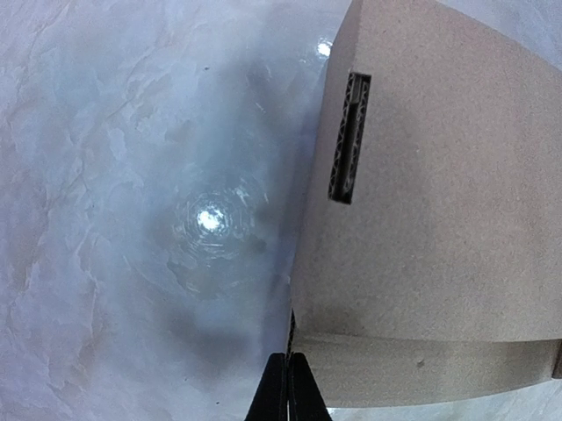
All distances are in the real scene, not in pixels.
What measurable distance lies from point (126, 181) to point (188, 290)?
0.166ft

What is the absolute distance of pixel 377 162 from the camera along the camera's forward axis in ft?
0.224

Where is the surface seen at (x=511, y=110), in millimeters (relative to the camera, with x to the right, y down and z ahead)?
(68, -30, 71)

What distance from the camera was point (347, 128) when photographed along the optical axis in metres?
0.068

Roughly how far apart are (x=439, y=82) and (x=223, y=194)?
0.084 metres

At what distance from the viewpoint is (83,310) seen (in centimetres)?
11.6

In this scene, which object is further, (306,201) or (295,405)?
(306,201)

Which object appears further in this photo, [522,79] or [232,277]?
[232,277]

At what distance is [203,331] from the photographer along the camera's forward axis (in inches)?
4.68

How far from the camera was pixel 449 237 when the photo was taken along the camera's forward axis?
0.230 feet

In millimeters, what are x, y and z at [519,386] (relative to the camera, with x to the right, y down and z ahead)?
(132, 98, 117)

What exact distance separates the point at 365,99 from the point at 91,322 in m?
0.139

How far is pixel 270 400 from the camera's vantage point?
6.6 centimetres

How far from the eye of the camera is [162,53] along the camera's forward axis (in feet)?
0.369

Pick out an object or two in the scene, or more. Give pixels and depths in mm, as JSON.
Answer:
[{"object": "paper box", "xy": [430, 218], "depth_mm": 70}]

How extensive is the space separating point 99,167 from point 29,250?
0.058 meters

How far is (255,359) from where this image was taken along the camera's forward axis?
0.121 m
